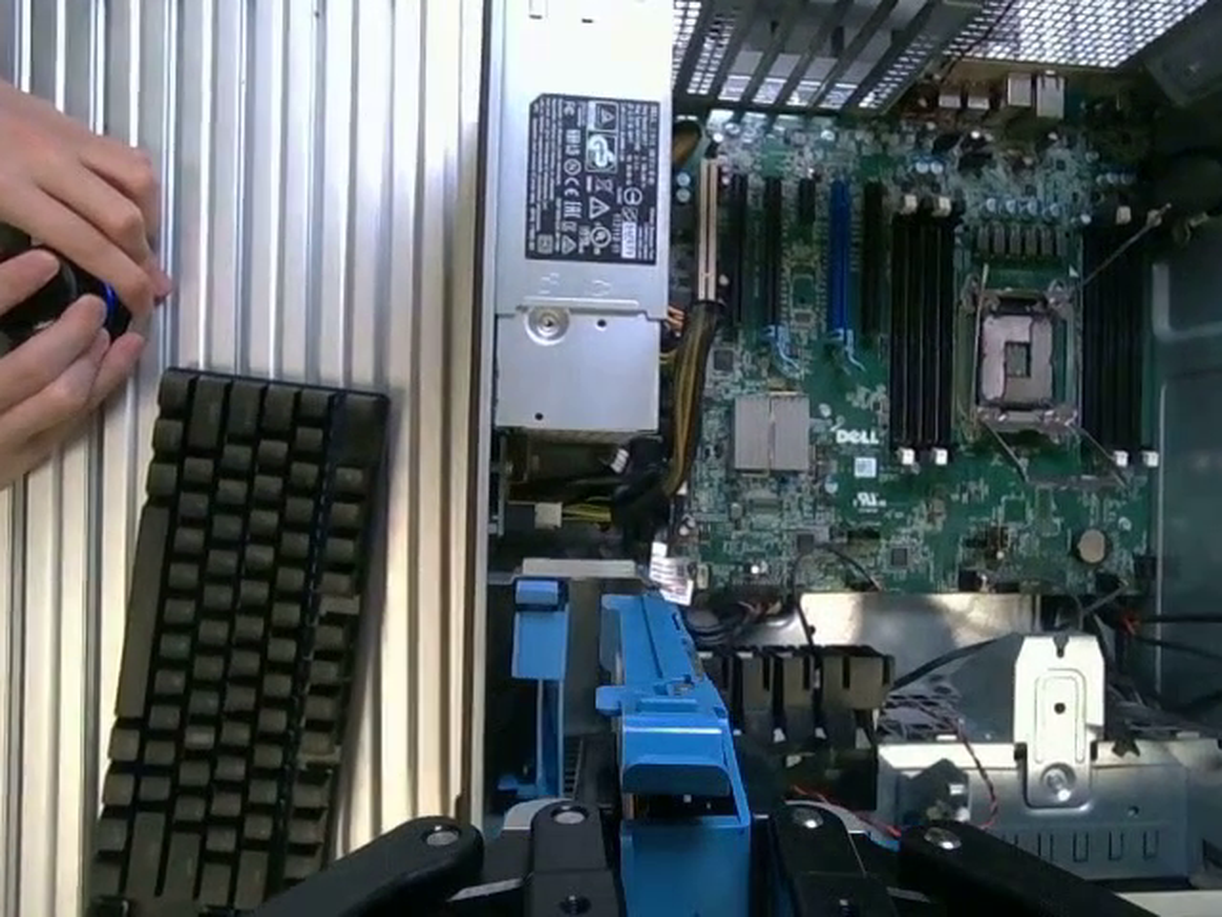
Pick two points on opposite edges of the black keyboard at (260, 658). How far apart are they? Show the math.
Actual size ≈ 12.2 cm
Edge pixels: (124, 638), (353, 672)
Size in pixels = sqrt((353 - 124)^2 + (672 - 638)^2) = 232 px
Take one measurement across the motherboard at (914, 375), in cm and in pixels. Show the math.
Actual size ≈ 28.6 cm
Edge pixels: (912, 591), (918, 121)
Size in pixels = sqrt((918 - 912)^2 + (591 - 121)^2) = 470 px
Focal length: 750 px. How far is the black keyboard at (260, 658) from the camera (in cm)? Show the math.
Depth = focal length * actual size / size in pixels = 750 * 12.2 / 232 = 39.4 cm
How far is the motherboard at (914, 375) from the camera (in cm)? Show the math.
Depth = focal length * actual size / size in pixels = 750 * 28.6 / 470 = 45.6 cm
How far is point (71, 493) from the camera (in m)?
0.430
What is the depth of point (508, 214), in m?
0.285
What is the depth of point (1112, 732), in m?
0.376
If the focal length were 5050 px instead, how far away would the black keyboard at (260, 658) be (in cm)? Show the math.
Depth = focal length * actual size / size in pixels = 5050 * 12.2 / 232 = 265.6 cm
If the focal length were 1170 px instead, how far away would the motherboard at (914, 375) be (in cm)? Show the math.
Depth = focal length * actual size / size in pixels = 1170 * 28.6 / 470 = 71.2 cm
